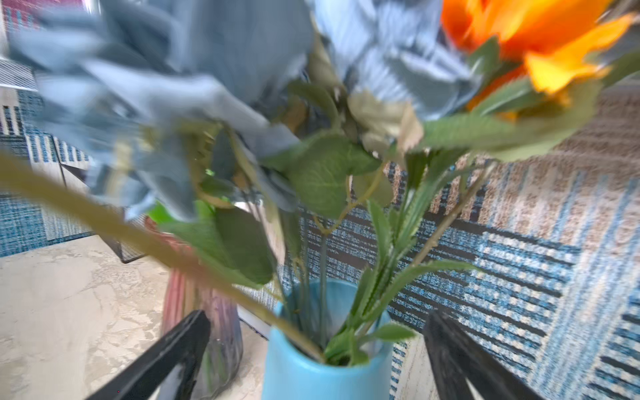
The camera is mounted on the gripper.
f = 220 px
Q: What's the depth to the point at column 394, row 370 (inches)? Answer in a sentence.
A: The point at column 394, row 370 appears at a camera distance of 11.9 inches.
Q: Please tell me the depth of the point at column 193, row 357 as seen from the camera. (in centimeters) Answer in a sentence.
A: The point at column 193, row 357 is at a depth of 8.6 centimeters.
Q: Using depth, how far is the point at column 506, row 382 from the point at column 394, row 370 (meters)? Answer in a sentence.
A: The straight-line distance between the point at column 506, row 382 and the point at column 394, row 370 is 0.302 meters.
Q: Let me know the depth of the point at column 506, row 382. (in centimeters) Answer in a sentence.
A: The distance from the camera to the point at column 506, row 382 is 6.0 centimeters.
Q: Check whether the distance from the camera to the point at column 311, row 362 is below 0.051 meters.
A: no
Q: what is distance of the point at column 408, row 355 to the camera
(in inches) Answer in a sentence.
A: Measured from the camera, the point at column 408, row 355 is 11.4 inches away.
